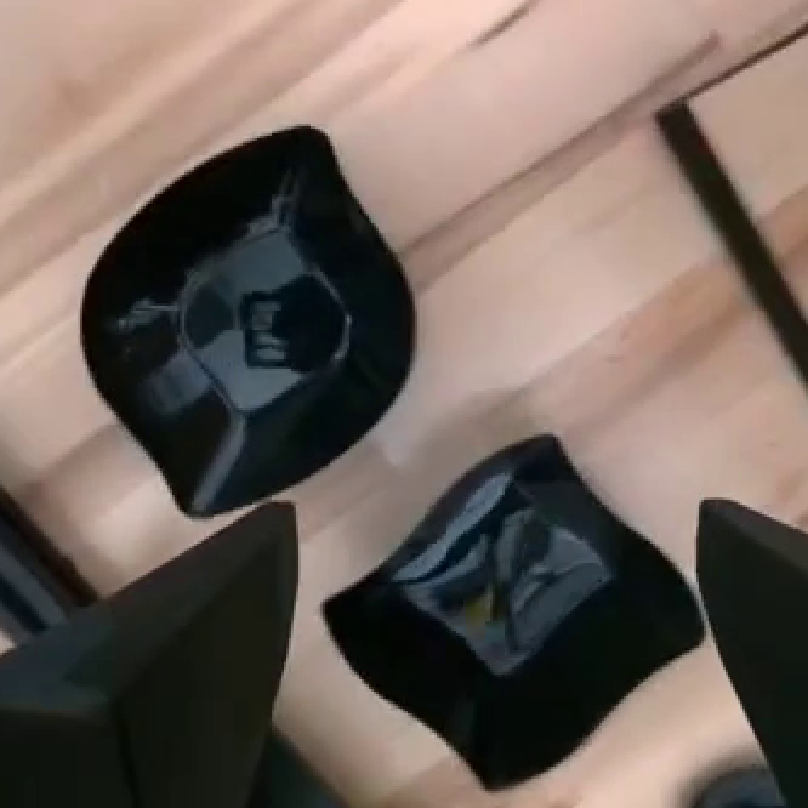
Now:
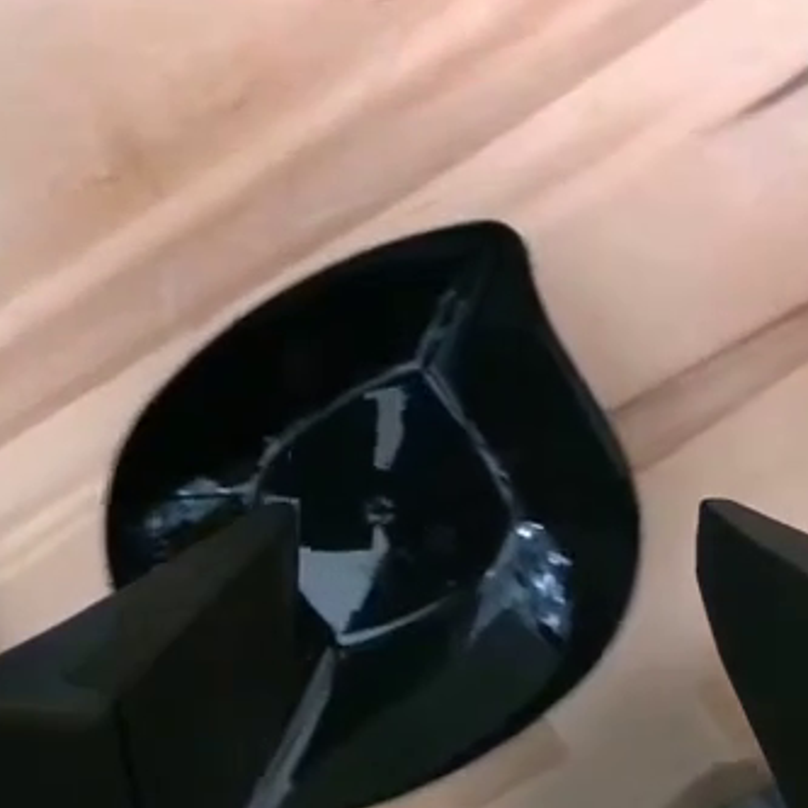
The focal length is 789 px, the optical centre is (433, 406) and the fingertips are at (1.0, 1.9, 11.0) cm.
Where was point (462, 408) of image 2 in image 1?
[306, 250]
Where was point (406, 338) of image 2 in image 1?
[264, 203]
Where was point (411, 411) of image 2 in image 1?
[276, 252]
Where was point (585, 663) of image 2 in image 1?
[388, 402]
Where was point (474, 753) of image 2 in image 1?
[332, 458]
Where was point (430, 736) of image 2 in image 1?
[305, 452]
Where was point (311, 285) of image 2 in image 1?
[197, 174]
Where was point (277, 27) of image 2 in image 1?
[158, 0]
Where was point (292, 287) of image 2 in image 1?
[186, 176]
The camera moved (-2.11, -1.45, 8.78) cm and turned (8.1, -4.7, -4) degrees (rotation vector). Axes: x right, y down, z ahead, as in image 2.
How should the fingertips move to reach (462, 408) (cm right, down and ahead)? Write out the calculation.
Same point in image 1: (306, 250)
Lens distortion: small
Without the rotation = (306, 250) rotated by (-8.1, 4.7, 4) degrees = (380, 358)
Disparity in x = 380 − 462 = -82 px
Pixels from centre = 380 − 433 = -53 px
Depth = (focal length × move right − pixels from centre × move ahead) ÷ disparity = (789 × (-2.11) − (-53) × 8.78) ÷ (-82) = (-1664.79 − (-465.34)) ÷ (-82) = -1199.45 ÷ (-82) = 14.6 cm
Right of the camera = (x − centre x) × depth ÷ focal length = (462 − 433) × 14.6 ÷ 789 = 0.5 cm
Down from the camera = (y − centre y) × depth ÷ focal length = (408 − 406) × 14.6 ÷ 789 = 0.0 cm
Offset = (right, down, depth) − fingertips = (0.5, 0.0, 14.6) − (1.0, 1.9, 11.0) = (-0.5, -1.9, 3.6) cm
Between the fingers? no
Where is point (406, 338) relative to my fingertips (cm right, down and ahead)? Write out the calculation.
Same point in image 1: (264, 203)
Lens distortion: small
Without the rotation = (264, 203) rotated by (-8.1, 4.7, 4) degrees = (344, 312)
Disparity in x = 344 − 406 = -62 px
Pixels from centre = 344 − 433 = -89 px
Depth = (focal length × move right − pixels from centre × move ahead) ÷ disparity = (789 × (-2.11) − (-89) × 8.78) ÷ (-62) = (-1664.79 − (-781.42)) ÷ (-62) = -883.37 ÷ (-62) = 14.2 cm
Right of the camera = (x − centre x) × depth ÷ focal length = (406 − 433) × 14.2 ÷ 789 = -0.5 cm
Down from the camera = (y − centre y) × depth ÷ focal length = (338 − 406) × 14.2 ÷ 789 = -1.2 cm
Offset = (right, down, depth) − fingertips = (-0.5, -1.2, 14.2) − (1.0, 1.9, 11.0) = (-1.5, -3.1, 3.2) cm
Between the fingers? no
